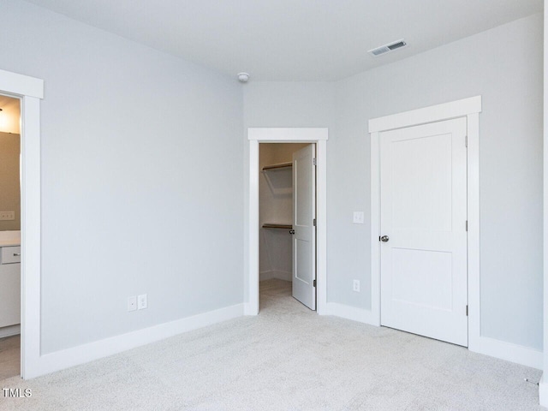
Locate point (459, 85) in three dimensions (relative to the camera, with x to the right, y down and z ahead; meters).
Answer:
(1.54, -1.00, 2.87)

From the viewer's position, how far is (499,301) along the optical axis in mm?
2676

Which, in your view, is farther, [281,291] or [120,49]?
[281,291]

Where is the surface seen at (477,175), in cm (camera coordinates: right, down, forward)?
(163, -24, 278)

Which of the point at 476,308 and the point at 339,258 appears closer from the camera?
the point at 476,308

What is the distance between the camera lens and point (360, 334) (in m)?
3.17

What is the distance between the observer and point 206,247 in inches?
136

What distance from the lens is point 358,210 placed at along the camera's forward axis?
3.58 meters

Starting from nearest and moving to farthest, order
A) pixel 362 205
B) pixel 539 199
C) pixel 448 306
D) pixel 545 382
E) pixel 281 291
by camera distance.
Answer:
pixel 545 382 < pixel 539 199 < pixel 448 306 < pixel 362 205 < pixel 281 291

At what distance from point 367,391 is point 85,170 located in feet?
8.23

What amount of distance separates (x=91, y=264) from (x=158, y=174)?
0.92m

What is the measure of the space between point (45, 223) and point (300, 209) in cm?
269

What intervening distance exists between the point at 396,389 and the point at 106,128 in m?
2.80

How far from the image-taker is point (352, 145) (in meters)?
3.64

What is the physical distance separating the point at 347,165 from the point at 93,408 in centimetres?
295

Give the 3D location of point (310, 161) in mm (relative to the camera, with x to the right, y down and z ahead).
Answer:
(416, -504, 3947)

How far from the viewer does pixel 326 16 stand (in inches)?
98.5

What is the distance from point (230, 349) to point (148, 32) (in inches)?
103

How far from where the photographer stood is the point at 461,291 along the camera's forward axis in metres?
2.89

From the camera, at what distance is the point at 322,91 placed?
3771 mm

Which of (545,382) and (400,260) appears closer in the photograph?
(545,382)

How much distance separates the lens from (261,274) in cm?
556

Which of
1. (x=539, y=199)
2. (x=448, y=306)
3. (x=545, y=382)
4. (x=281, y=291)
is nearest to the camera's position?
(x=545, y=382)
